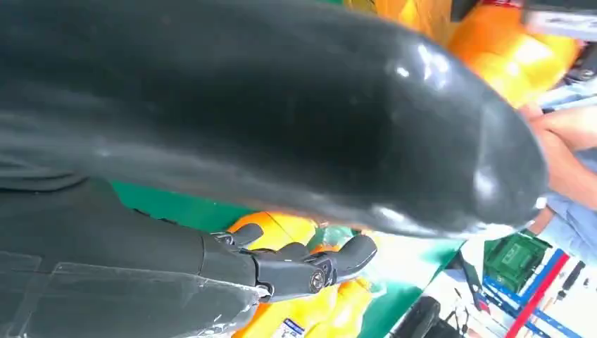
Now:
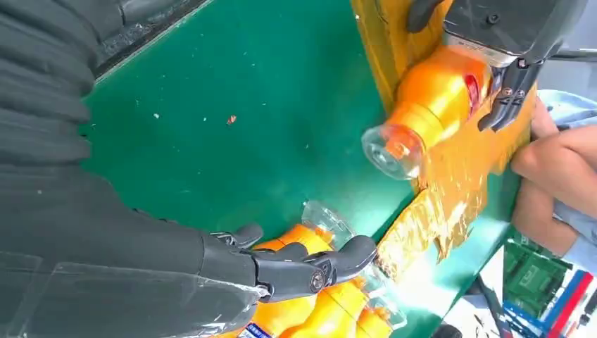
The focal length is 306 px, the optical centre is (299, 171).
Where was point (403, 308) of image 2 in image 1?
[385, 280]
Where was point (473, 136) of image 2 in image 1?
hidden
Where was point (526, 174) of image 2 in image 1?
hidden
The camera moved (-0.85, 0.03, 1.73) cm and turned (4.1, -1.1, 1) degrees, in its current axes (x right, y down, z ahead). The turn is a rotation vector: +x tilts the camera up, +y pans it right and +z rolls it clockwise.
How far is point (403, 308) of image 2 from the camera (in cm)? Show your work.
Match in image 1: (385, 280)
Lens distortion: small
Corrected for the turn = (385, 280) rotated by (-4.1, 1.1, -1) degrees = (396, 304)
Parallax in x = 396 - 403 = -7 px, too small to triangulate
Depth ≈ 56.3 cm
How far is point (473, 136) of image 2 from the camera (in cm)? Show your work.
Match in image 1: hidden, so can't triangulate
Depth ≈ 49.0 cm
